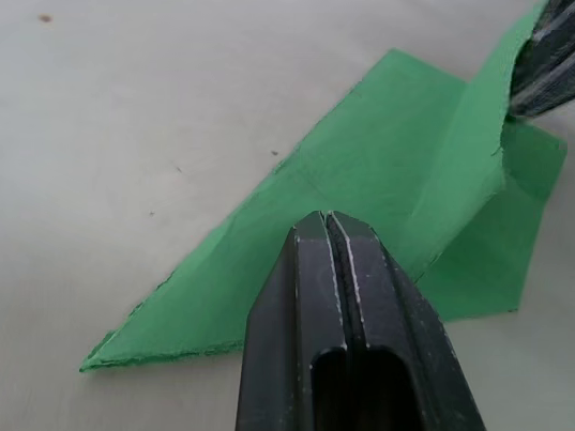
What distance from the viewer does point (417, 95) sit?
144 millimetres

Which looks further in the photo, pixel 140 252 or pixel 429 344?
pixel 140 252

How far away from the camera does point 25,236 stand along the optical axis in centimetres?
10.0

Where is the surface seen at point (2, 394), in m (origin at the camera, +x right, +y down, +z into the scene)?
(-0.054, 0.034, 0.081)

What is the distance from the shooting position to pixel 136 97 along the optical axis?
0.422 ft

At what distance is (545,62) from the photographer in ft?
0.335

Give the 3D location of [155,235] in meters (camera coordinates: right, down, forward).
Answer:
(-0.032, 0.005, 0.104)

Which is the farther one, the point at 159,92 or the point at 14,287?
the point at 159,92

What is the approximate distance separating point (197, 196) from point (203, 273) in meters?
0.024

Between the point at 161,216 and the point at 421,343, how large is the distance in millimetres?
72

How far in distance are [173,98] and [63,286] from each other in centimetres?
6.6

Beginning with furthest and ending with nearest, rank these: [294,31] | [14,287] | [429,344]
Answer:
[294,31]
[14,287]
[429,344]

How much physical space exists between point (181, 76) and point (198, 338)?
8.7 centimetres

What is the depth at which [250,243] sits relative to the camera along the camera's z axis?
0.103 m

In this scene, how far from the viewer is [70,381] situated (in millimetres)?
83

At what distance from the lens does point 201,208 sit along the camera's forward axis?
0.110 m

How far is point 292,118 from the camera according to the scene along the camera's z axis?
0.132 metres

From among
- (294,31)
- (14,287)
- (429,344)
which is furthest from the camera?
(294,31)

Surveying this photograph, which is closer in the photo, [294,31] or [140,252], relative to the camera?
[140,252]

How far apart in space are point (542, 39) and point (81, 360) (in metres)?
0.130

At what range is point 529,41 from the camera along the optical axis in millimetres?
104

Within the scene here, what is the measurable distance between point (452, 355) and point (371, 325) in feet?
0.042

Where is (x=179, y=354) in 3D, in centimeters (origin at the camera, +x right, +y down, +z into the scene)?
(-2.3, 2.9, 8.9)
